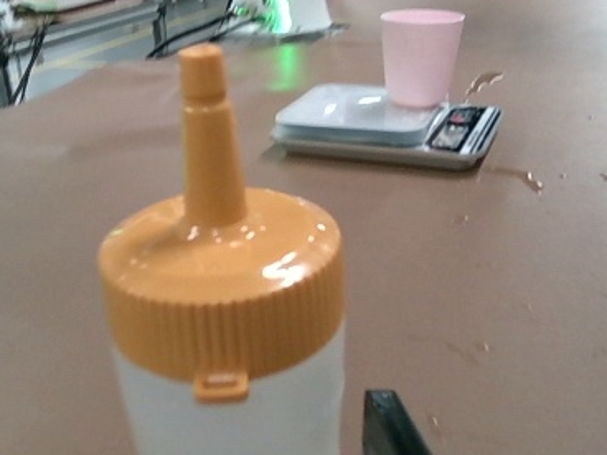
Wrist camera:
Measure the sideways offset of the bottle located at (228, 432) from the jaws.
right by 1.2 cm

